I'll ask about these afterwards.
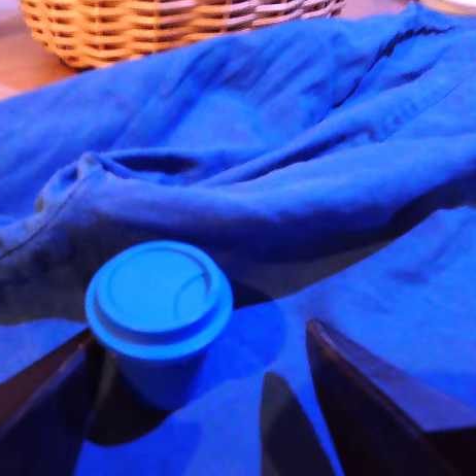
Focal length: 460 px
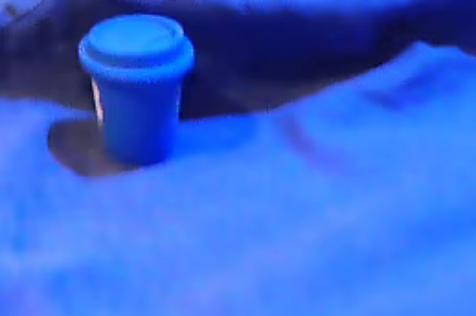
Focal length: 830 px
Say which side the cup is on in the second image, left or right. left
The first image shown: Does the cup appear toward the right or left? left
